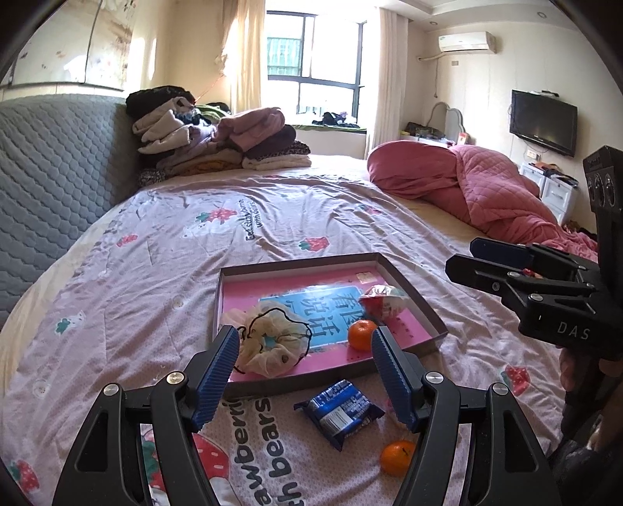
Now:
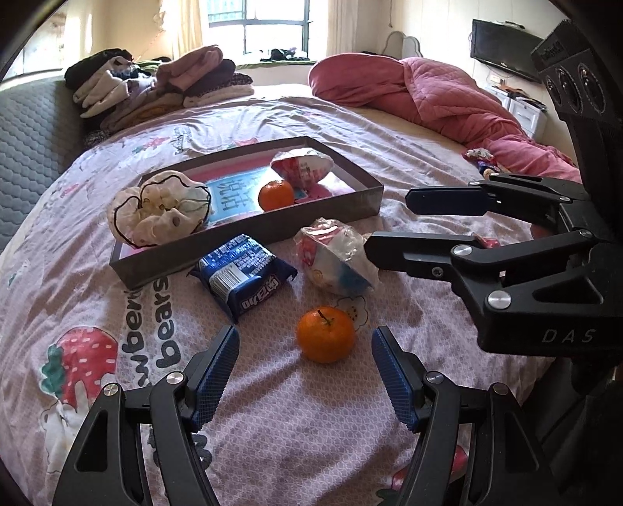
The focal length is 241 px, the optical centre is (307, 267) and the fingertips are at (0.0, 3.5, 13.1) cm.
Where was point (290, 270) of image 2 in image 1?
[380, 413]
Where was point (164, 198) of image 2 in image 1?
[267, 328]
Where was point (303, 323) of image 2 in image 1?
[389, 453]
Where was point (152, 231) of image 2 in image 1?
[265, 368]
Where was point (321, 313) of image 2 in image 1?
[402, 447]
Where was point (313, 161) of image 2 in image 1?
[394, 301]
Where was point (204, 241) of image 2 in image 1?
[308, 378]
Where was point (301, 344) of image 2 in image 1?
[382, 463]
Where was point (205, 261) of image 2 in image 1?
[316, 402]
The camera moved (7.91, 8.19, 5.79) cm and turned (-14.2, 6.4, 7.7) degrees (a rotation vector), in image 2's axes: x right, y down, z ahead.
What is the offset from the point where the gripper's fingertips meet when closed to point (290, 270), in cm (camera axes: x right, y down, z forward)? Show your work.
Match in image 1: (380, 413)
Lens distortion: too large to triangulate
Depth ≈ 18.7 cm
Right of the camera = (x - centre x) · depth / focal length = (290 - 307) · 18.7 / 241 = -1.3 cm
Down from the camera = (y - centre y) · depth / focal length = (270 - 267) · 18.7 / 241 = 0.2 cm
From the fingertips = (right, down, depth) - fingertips = (-1.3, 0.2, 18.7) - (0.0, 3.5, 13.1) = (-1.3, -3.3, 5.6) cm
If I closed now, would that point be between the fingertips? no
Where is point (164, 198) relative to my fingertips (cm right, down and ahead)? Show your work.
Match in image 1: (267, 328)
Lens distortion: too large to triangulate
Depth ≈ 21.2 cm
Right of the camera ≈ -15.0 cm
Down from the camera ≈ -7.2 cm
From the fingertips = (right, down, depth) - fingertips = (-15.0, -7.2, 21.2) - (0.0, 3.5, 13.1) = (-15.0, -10.7, 8.1) cm
If I closed now, would that point be between the fingertips? no
